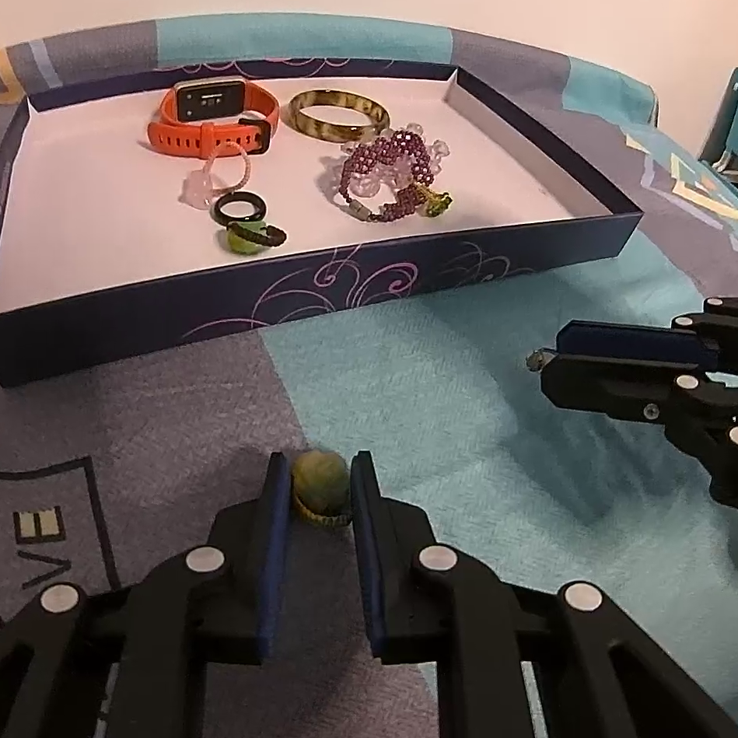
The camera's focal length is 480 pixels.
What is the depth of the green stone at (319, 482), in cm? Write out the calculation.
Physical size ~ 2.0 cm
Endpoints: (319, 449), (321, 525)
Size in the image = sqrt((321 - 319)**2 + (525 - 449)**2) = 76 px
Depth = focal length * physical size / size in the image = 480 * 2.0 / 76 = 12.6 cm
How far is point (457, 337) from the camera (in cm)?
17.0
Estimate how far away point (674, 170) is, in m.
0.347
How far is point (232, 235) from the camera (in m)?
0.176
